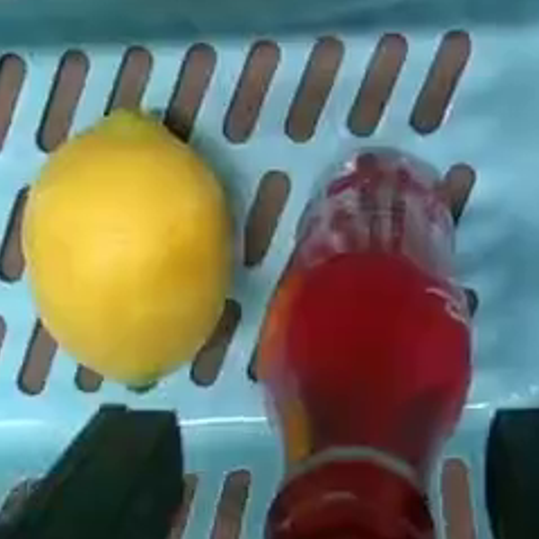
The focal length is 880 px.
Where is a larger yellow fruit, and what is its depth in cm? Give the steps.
Location: (125, 226)
Edges: (46, 167), (211, 333)
Span in pixels = √((211 − 46)² + (333 − 167)²) = 234 px
True span ≈ 7.3 cm
Depth = focal length × true span / span in pixels = 880 × 7.3 / 234 = 27.5 cm
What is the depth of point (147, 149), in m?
0.27
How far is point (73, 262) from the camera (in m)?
0.26
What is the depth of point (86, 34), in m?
0.30
